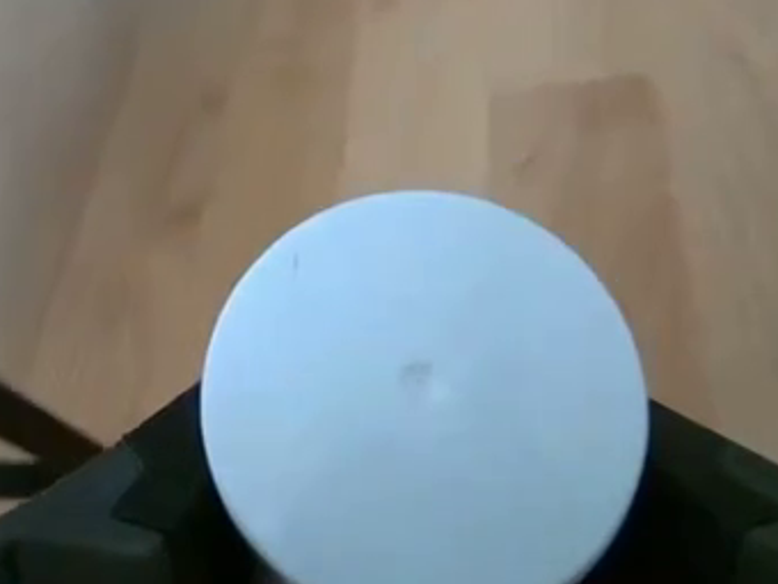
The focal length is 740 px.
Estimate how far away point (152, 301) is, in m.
0.23
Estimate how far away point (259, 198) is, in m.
0.24
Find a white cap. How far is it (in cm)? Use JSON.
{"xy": [426, 401], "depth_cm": 6.3}
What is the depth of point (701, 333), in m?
0.17
